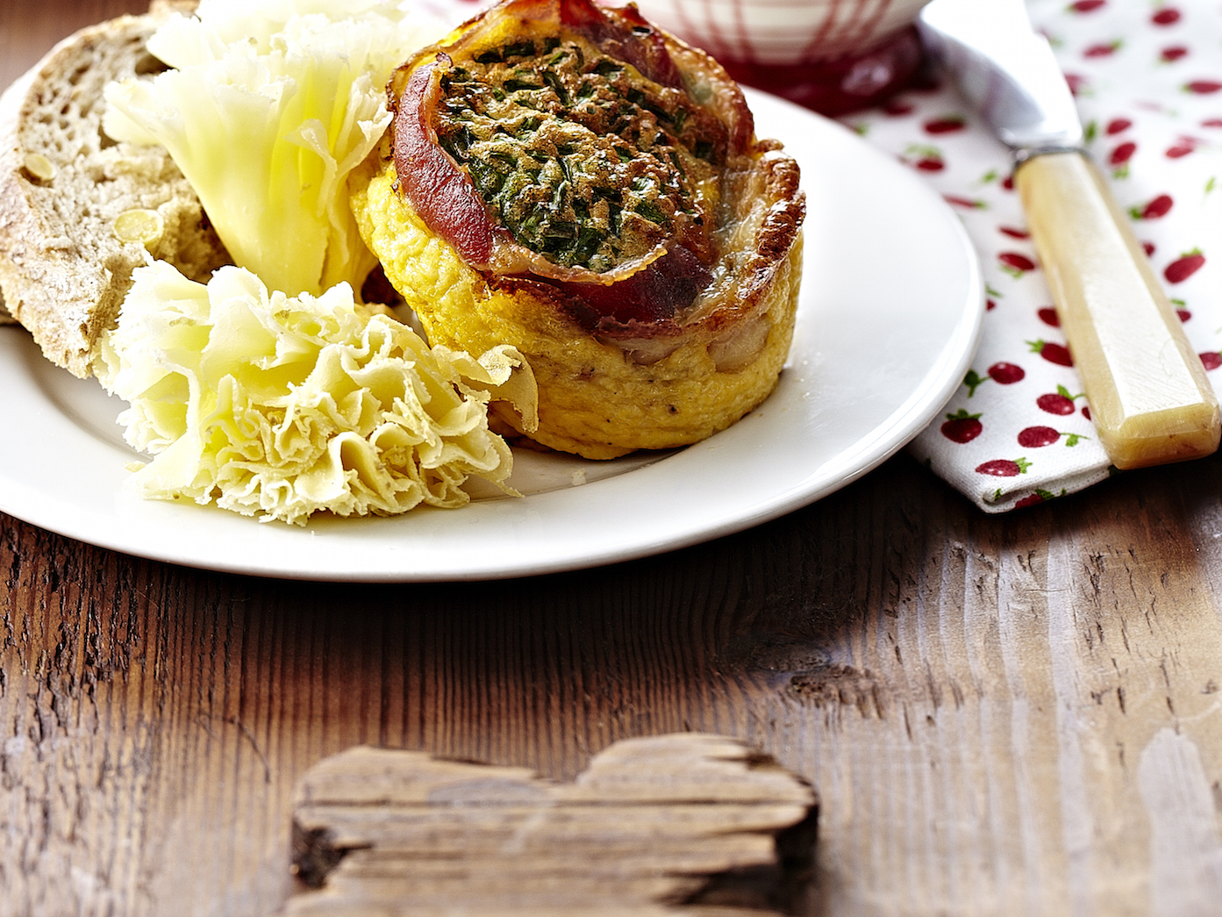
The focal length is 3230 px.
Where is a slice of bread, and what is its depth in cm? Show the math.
Location: (80, 193)
Edges: (72, 374), (88, 28)
Span in pixels = sqrt((88 - 72)^2 + (374 - 28)^2) = 346 px
Real span ≈ 6.5 cm
Depth = focal length * real span / span in pixels = 3230 * 6.5 / 346 = 60.7 cm
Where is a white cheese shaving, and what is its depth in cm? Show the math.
Location: (300, 402)
Edges: (103, 362), (528, 421)
Span in pixels = sqrt((528 - 103)^2 + (421 - 362)^2) = 429 px
Real span ≈ 7.3 cm
Depth = focal length * real span / span in pixels = 3230 * 7.3 / 429 = 55.0 cm
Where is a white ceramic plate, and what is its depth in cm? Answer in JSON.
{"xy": [572, 506], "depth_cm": 54.5}
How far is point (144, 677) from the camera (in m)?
0.544
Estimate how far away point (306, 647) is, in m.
0.549
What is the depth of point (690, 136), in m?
0.590
